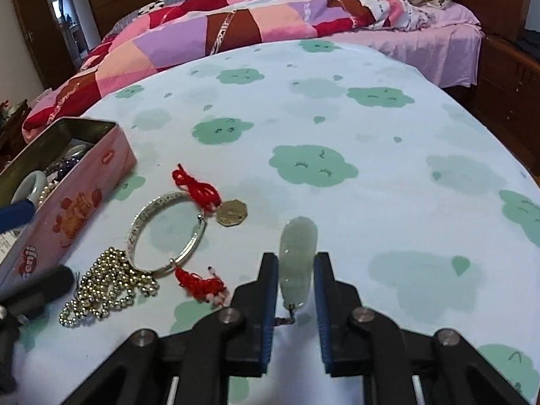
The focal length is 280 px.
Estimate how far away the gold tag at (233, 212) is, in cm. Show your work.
Physical size ≈ 2.3 cm
Endpoints: (216, 216), (247, 209)
Size in the image = √((247 − 216)² + (216 − 209)²) = 32 px
Distance = focal length × physical size ÷ size in the image = 280 × 2.3 ÷ 32 = 20.1 cm
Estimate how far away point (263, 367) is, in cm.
6.5
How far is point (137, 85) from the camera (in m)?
0.39
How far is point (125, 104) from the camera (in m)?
0.35
